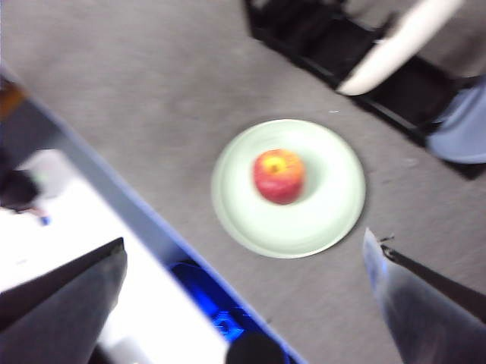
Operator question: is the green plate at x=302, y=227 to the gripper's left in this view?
No.
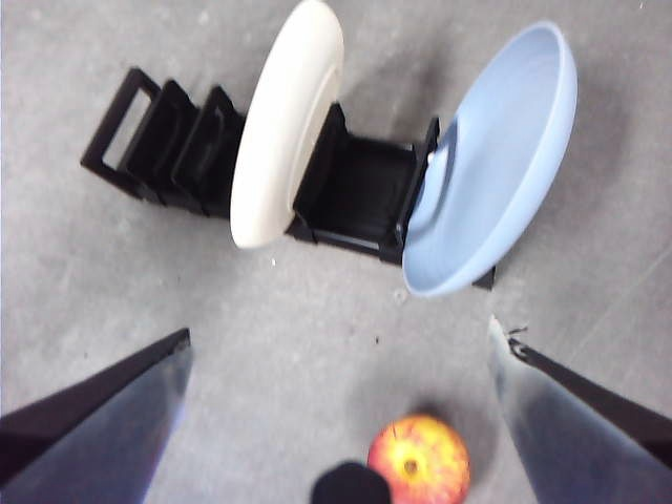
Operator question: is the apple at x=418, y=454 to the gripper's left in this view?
No.
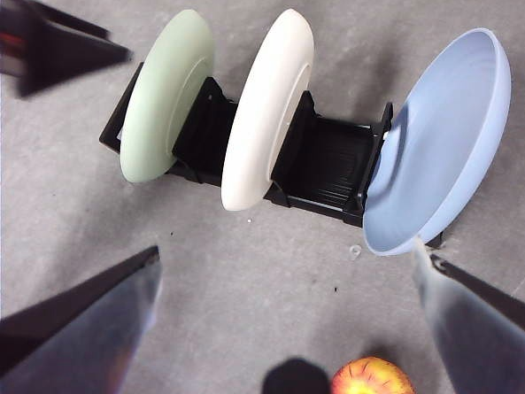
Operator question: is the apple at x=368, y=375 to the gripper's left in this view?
No.
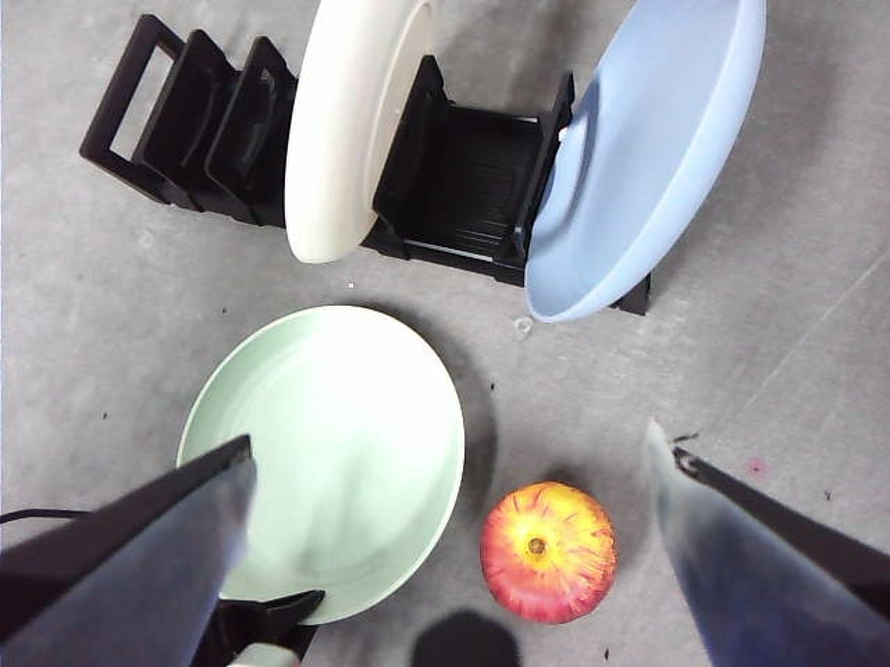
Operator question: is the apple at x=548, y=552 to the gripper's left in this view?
No.
